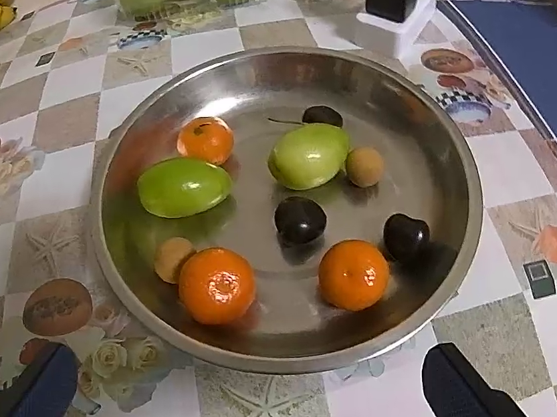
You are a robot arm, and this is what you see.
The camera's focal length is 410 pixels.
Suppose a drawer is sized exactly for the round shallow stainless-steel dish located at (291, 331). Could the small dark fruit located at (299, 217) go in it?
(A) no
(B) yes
B
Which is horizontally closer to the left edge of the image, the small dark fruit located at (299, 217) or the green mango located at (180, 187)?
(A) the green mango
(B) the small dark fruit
A
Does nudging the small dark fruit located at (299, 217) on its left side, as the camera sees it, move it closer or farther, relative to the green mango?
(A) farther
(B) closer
A
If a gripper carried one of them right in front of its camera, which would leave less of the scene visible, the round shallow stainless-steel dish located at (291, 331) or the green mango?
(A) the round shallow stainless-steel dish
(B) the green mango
A
